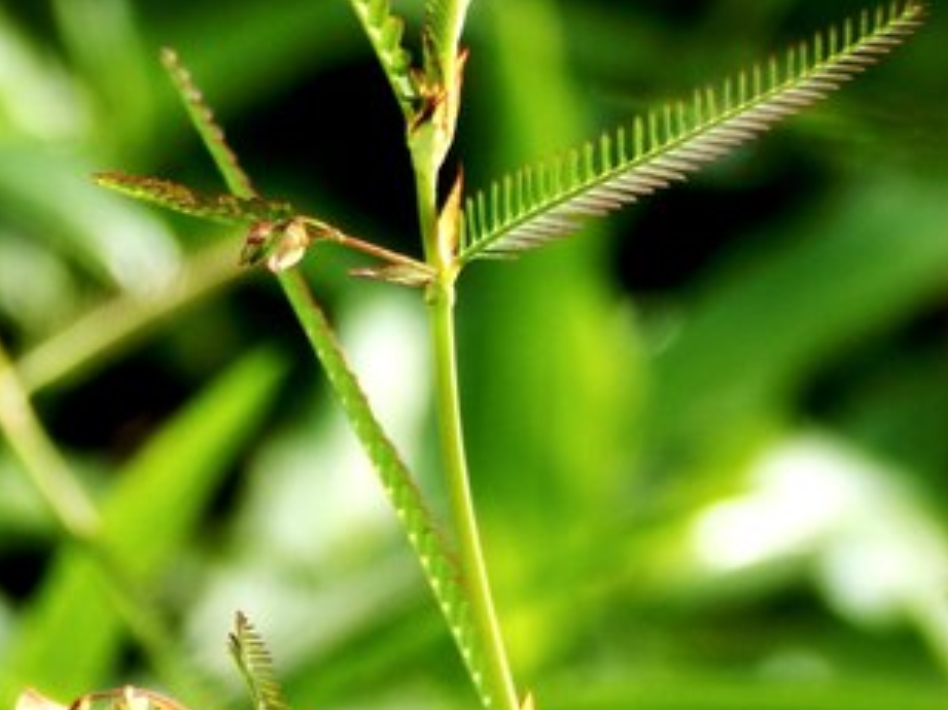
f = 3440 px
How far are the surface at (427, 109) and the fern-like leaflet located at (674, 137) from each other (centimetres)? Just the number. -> 1.5
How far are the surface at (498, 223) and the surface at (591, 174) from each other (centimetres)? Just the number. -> 0.7
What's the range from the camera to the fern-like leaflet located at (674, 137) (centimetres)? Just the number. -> 21.4
